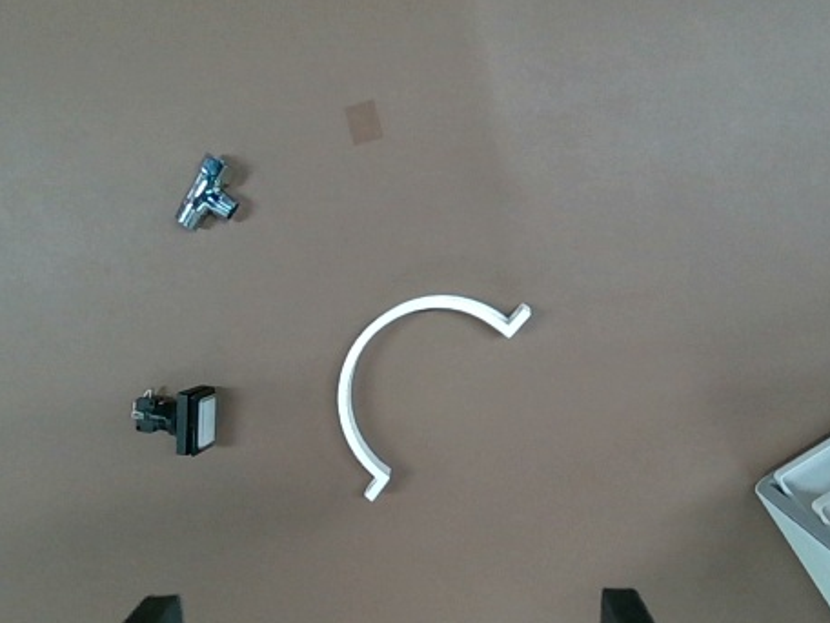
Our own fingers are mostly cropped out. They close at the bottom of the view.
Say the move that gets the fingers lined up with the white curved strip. Right by 0.1 in, up by 2.2 in
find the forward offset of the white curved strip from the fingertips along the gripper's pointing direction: ~15.6 in
